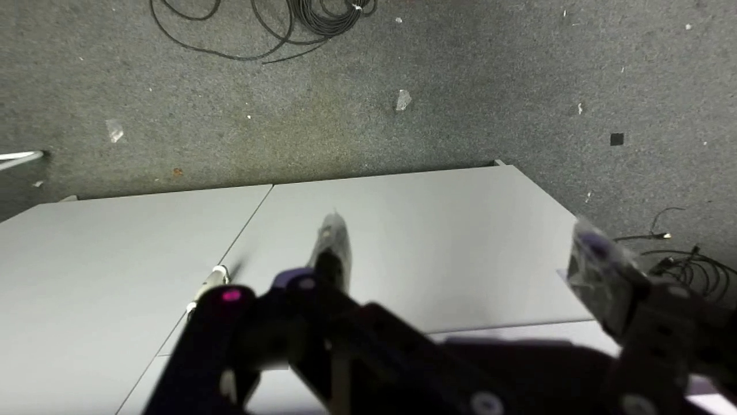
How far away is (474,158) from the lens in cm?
108.9

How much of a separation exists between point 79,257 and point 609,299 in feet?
2.60

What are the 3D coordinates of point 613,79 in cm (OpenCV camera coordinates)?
(58.7, -31.5, 102.3)

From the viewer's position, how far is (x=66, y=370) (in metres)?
0.44

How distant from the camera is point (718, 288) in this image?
4.067 ft

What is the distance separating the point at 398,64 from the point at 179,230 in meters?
0.61

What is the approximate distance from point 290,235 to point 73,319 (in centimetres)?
31.1

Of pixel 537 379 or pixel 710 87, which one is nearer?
pixel 537 379

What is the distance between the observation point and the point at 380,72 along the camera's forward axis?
101.5 cm

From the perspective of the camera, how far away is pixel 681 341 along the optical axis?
88 millimetres

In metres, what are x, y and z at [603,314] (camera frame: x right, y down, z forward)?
(0.075, 0.034, 0.137)

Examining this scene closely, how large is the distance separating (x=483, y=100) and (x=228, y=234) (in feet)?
2.23

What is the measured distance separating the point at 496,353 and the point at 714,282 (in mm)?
1508

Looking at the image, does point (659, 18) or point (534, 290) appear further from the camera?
point (659, 18)

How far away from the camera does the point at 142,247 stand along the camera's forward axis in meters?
0.72

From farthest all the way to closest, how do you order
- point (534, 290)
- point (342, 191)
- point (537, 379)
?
point (342, 191)
point (534, 290)
point (537, 379)

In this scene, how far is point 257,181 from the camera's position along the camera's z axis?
1.11 metres

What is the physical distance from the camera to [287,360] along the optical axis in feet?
0.38

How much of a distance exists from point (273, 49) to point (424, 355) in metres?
1.03

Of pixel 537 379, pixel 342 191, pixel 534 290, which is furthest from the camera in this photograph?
pixel 342 191

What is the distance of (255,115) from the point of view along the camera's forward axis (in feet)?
3.45

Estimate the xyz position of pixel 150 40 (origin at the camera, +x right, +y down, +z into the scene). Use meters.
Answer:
(-0.518, -0.398, 0.993)

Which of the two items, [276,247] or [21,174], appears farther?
[21,174]
